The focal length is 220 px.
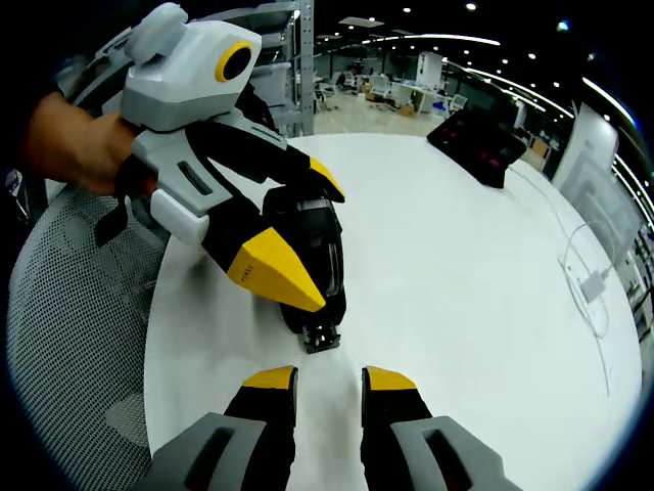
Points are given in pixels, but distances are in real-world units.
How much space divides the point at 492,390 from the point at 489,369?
0.019 metres

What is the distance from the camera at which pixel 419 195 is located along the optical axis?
274mm

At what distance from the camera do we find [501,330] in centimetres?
15.2

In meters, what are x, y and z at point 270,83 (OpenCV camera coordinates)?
(-0.323, -0.967, 0.862)

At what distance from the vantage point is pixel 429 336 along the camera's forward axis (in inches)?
6.18

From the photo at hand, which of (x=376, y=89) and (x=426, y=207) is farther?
(x=376, y=89)

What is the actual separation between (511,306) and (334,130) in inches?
102.15

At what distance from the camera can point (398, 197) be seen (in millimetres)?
270

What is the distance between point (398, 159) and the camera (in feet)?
1.161

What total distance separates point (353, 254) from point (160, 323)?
0.206m

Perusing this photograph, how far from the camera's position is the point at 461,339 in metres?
0.152

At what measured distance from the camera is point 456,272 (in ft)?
0.638

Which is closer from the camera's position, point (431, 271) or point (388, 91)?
point (431, 271)

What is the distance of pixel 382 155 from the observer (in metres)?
0.360

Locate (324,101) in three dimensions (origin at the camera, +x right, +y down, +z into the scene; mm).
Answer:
(-92, -2948, 3261)

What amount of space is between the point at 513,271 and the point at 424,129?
10.626 feet

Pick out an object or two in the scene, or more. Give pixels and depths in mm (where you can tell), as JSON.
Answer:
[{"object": "case", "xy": [319, 244], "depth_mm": 120}, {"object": "mesh chair", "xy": [73, 306]}]
